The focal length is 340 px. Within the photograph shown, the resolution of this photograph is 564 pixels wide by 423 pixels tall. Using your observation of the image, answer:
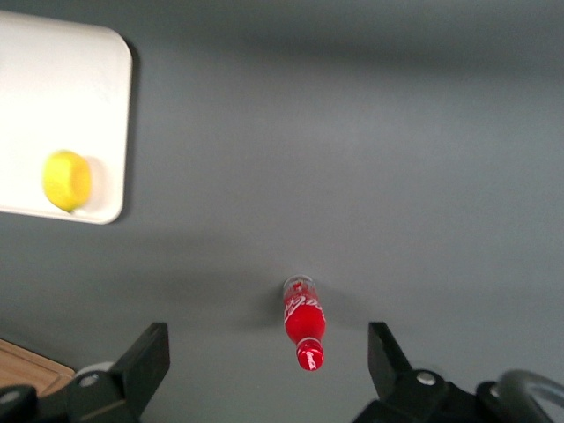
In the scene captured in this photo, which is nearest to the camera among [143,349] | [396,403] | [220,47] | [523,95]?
[396,403]

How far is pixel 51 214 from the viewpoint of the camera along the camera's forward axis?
0.48 metres

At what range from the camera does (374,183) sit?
502mm

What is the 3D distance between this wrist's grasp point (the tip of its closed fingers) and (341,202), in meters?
0.37

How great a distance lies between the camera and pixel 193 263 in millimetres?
508

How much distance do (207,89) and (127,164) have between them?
0.16 metres

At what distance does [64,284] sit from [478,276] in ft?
2.08

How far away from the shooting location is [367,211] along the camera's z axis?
1.667ft

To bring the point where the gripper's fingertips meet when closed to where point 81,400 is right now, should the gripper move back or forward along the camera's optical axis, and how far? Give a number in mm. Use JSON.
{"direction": "back", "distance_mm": 65}

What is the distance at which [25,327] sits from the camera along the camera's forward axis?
1.680ft

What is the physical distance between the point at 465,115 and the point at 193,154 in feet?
1.31

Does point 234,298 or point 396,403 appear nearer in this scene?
point 396,403

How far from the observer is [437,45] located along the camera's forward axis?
0.48m

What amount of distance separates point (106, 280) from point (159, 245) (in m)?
0.10

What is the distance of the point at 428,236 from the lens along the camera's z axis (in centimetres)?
51.8

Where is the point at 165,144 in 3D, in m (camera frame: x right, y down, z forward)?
(-0.171, -0.096, 0.479)

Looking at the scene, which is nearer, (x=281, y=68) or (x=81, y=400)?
(x=81, y=400)

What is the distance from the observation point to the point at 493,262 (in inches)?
20.85

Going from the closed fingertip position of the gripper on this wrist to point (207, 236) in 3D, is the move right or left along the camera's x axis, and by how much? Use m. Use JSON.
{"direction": "left", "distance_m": 0.106}

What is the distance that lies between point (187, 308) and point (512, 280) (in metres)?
0.51

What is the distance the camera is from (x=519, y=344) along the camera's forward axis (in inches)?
21.78

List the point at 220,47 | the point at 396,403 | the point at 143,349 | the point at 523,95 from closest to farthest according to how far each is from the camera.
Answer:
the point at 396,403 → the point at 143,349 → the point at 220,47 → the point at 523,95

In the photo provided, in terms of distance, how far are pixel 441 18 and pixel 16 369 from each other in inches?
31.19

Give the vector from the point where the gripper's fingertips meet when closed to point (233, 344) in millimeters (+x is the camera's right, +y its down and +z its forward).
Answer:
(-73, 154, 376)

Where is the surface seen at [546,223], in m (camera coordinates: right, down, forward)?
(0.407, 0.018, 0.524)

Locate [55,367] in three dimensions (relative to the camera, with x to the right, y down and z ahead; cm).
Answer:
(-35.0, 23.7, 51.1)
